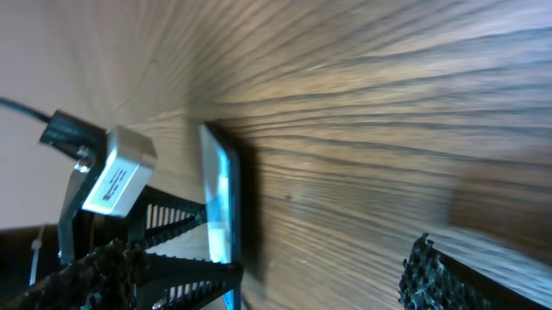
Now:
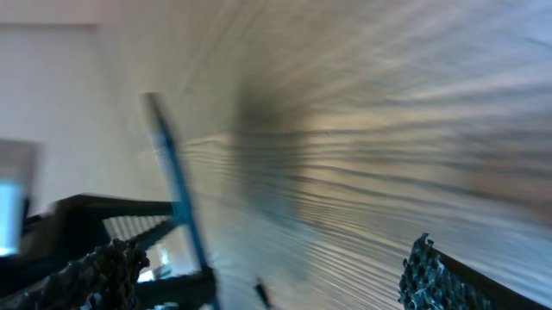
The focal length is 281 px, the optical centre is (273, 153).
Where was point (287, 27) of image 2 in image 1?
out of view
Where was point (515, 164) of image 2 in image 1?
[498, 124]
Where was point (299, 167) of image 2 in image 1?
[269, 137]
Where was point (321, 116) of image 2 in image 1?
[291, 81]
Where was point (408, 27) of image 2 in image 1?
out of view
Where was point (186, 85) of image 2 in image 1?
[149, 52]
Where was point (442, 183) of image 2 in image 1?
[419, 149]
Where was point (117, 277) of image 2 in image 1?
on the gripper
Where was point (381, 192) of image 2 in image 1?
[354, 161]
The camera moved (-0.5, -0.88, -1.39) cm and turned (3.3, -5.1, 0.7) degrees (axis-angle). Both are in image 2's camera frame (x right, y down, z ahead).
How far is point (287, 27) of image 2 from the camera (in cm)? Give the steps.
In image 1: out of view, so can't triangulate
Depth ≈ 16.3 cm
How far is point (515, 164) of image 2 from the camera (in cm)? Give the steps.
In image 1: (498, 124)
Lens distortion: small
With the camera's turn undone = (498, 124) rotated by (-3.3, 5.1, -0.7) degrees = (541, 135)
Shift in y = 135 - 164 = -29 px
Pixels from centre = 135 - 153 = -18 px
Depth = (focal length · move down - pixels from centre · move ahead) / shift = (281 · (-0.88) - (-18) · (-1.39)) / (-29) = (-247.28 - 25.02) / (-29) = -272.3 / (-29) = 9.4 cm
